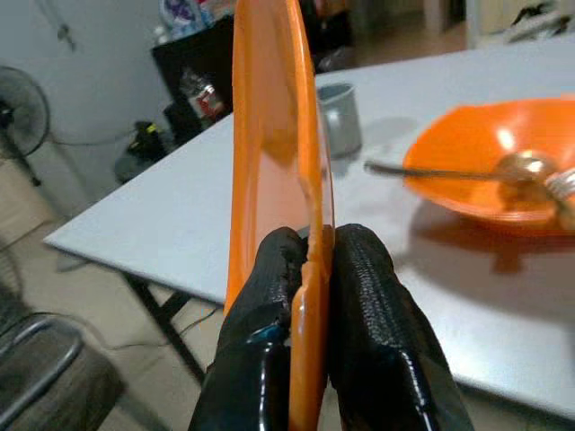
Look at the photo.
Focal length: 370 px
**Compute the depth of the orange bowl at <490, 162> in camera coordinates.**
Approximately 324 millimetres

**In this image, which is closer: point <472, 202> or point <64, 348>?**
Point <472, 202>

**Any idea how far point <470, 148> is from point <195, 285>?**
Approximately 283 millimetres

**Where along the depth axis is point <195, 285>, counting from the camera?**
Approximately 341 millimetres

